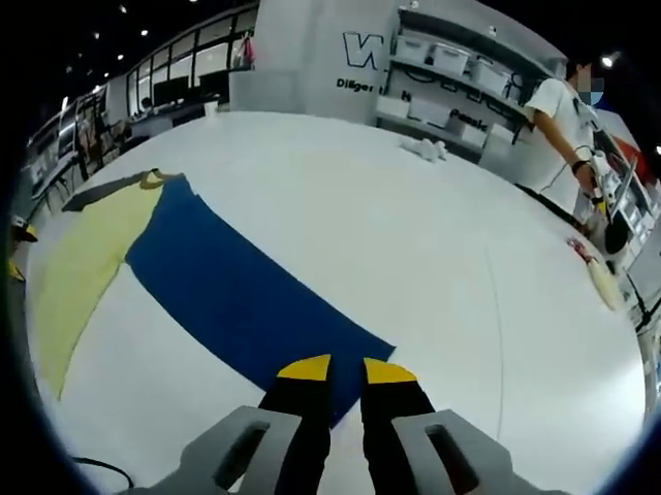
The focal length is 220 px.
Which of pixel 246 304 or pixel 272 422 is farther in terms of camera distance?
pixel 246 304

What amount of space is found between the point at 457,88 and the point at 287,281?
2550mm

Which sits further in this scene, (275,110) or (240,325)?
(275,110)

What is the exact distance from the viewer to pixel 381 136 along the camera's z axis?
0.670 metres

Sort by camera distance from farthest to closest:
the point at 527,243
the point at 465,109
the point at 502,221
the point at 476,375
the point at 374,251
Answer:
the point at 465,109
the point at 502,221
the point at 527,243
the point at 374,251
the point at 476,375

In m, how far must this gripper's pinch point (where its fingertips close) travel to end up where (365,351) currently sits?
0.042

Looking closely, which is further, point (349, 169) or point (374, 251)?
point (349, 169)

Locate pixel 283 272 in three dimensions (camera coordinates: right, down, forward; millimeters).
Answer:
(-58, 14, 208)

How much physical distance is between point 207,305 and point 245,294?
0.127 feet

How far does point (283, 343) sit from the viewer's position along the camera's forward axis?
0.158 meters

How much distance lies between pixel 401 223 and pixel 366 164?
21.0 cm

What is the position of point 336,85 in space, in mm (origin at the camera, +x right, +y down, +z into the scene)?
(-76, -1938, 1880)

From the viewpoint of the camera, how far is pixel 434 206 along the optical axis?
0.358m

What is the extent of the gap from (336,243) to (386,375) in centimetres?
18.0

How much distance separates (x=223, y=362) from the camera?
138 millimetres

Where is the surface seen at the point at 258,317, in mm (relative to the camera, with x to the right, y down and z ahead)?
(-71, 49, 171)

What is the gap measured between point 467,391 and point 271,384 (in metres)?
0.164

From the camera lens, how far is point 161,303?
0.154 meters

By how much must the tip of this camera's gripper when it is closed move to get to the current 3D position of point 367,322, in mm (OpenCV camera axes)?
(10, 0, 58)

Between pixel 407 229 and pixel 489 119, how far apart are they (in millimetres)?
2459

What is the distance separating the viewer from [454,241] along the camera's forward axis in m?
0.293

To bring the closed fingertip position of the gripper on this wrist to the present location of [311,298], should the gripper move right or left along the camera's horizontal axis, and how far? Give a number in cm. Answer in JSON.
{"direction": "left", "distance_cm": 4.0}

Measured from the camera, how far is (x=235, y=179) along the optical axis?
0.326 meters

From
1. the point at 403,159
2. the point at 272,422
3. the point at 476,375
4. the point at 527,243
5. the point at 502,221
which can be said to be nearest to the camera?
the point at 272,422

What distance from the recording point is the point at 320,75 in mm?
1822

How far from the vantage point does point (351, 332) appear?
175mm

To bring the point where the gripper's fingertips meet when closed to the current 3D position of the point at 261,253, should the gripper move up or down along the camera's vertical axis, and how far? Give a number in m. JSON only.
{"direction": "up", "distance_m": 0.061}
